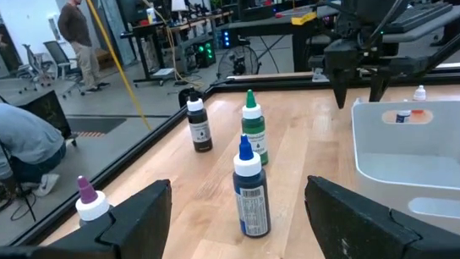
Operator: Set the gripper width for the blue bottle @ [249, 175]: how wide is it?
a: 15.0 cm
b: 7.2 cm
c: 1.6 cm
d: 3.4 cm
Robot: d
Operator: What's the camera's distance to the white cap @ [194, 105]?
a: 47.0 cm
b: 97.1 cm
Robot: a
